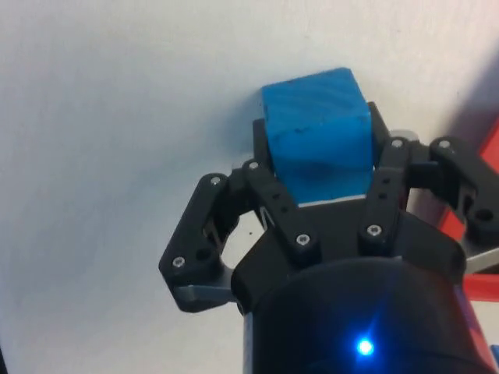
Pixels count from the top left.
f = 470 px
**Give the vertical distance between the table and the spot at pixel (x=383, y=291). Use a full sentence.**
Measured up from the table, the spot at pixel (x=383, y=291) is at 17.2 cm.

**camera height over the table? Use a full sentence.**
The lens's height over the table is 24.5 cm.

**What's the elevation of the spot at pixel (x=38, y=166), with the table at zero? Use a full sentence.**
Relative to the table, the height of the spot at pixel (x=38, y=166) is 0.0 cm.

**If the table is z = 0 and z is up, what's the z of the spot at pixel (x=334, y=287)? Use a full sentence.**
Measured up from the table, the spot at pixel (x=334, y=287) is at 16.8 cm.

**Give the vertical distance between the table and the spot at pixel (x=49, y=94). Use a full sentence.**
The spot at pixel (x=49, y=94) is 0.0 cm above the table.

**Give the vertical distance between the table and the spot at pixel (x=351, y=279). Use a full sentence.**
The spot at pixel (x=351, y=279) is 16.7 cm above the table.

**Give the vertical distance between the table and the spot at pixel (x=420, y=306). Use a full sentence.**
Relative to the table, the height of the spot at pixel (x=420, y=306) is 17.7 cm.

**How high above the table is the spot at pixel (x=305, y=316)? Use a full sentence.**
Relative to the table, the height of the spot at pixel (x=305, y=316) is 17.4 cm.

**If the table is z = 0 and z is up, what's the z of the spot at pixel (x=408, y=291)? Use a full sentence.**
Relative to the table, the height of the spot at pixel (x=408, y=291) is 17.3 cm.

